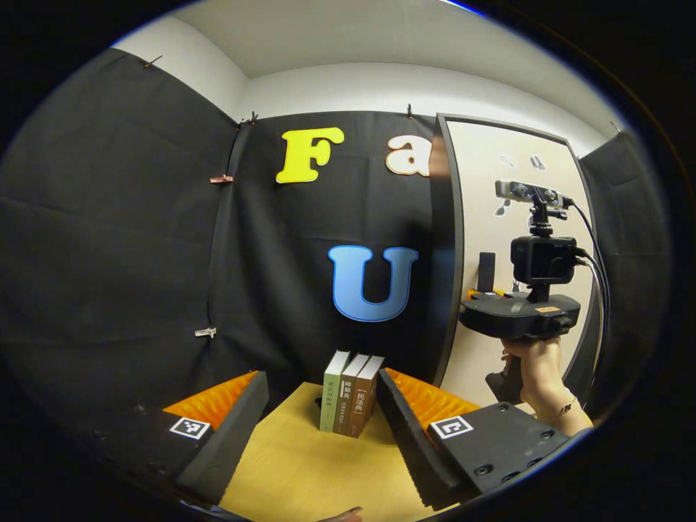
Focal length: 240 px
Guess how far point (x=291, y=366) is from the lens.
981 mm.
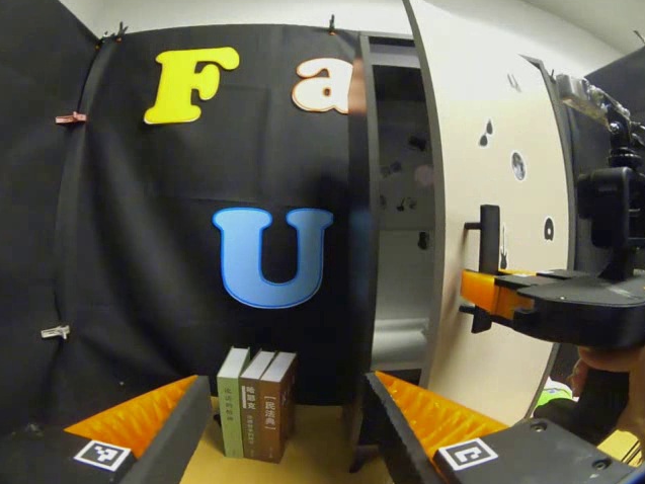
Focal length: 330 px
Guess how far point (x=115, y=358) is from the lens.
899 mm.
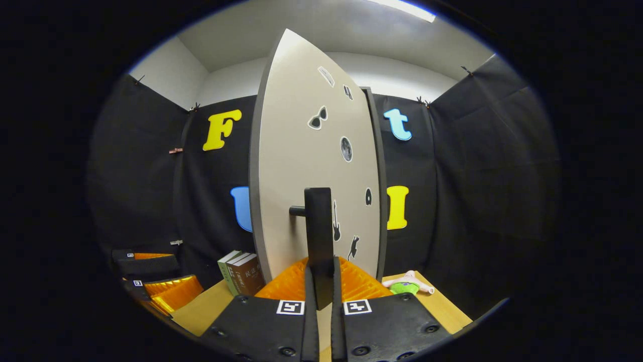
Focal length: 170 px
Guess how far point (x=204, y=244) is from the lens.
575 mm.
